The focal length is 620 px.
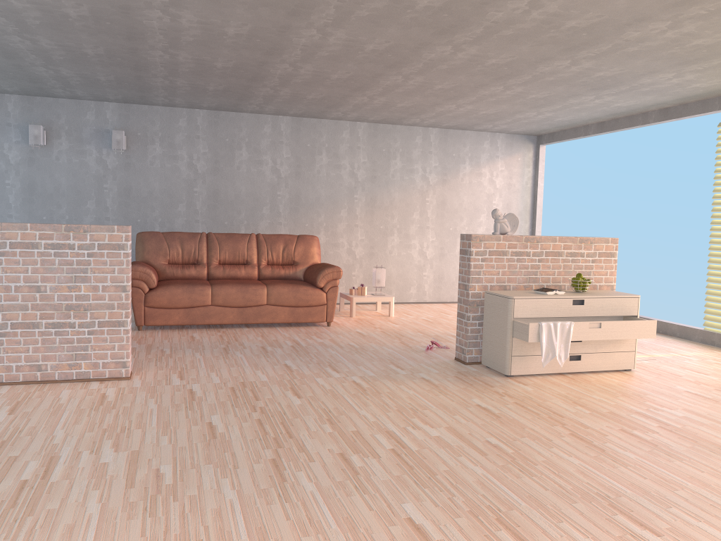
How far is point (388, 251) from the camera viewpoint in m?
8.67

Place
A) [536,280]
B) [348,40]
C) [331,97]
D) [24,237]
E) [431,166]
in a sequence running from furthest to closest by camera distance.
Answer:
[431,166] → [331,97] → [536,280] → [348,40] → [24,237]

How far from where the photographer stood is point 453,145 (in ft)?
29.0

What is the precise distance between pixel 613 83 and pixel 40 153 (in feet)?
20.6

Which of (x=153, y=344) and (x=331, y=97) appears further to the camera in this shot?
(x=331, y=97)

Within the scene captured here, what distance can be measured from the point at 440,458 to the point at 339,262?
560 cm

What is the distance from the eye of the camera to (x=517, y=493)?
2.65m

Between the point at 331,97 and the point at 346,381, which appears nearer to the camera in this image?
the point at 346,381

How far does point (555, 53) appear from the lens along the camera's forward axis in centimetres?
481

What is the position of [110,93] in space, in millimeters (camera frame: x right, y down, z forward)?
(-2773, -1962, 6918)

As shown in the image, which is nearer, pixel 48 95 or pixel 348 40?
pixel 348 40

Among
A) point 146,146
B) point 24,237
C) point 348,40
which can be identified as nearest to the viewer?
point 24,237

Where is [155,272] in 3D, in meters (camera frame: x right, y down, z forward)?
(-2.15, 0.02, 6.56)

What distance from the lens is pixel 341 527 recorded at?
7.60 feet

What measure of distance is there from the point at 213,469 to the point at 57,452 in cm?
79

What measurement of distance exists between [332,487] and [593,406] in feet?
6.83

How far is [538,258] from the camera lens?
5.19m

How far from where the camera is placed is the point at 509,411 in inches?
151

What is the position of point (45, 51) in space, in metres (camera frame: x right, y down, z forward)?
(-2.62, -1.82, 5.19)

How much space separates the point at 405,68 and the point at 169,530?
14.1ft

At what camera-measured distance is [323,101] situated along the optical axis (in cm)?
705

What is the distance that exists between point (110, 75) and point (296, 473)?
4758 mm

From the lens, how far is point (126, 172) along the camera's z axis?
7586mm
